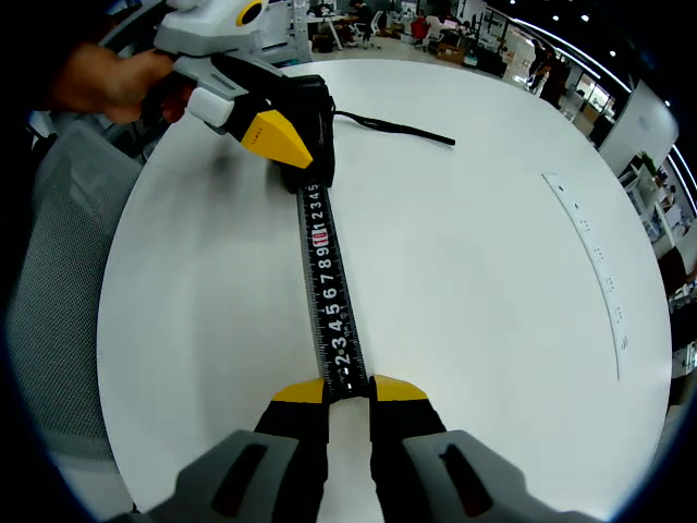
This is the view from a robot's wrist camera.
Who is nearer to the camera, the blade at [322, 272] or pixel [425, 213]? the blade at [322, 272]
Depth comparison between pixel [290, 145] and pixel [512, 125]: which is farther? pixel [512, 125]
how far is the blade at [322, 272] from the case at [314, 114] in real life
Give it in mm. 109 millimeters
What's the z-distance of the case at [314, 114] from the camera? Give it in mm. 132 millimeters
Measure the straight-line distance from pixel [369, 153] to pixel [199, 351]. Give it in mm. 220 millimeters
